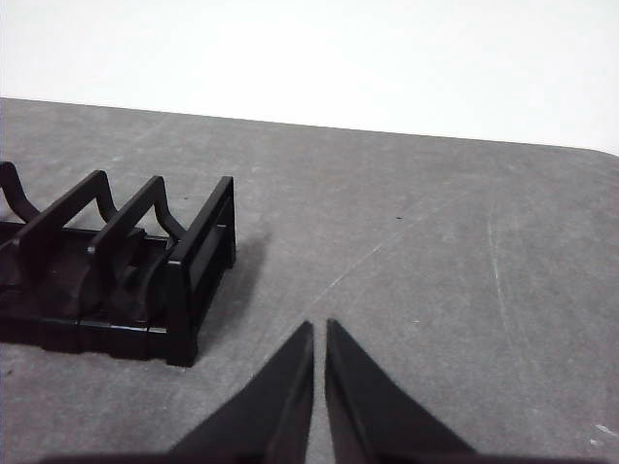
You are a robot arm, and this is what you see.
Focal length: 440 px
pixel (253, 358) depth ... 29 cm
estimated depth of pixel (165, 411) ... 25 cm
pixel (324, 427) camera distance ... 25 cm
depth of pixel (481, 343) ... 31 cm
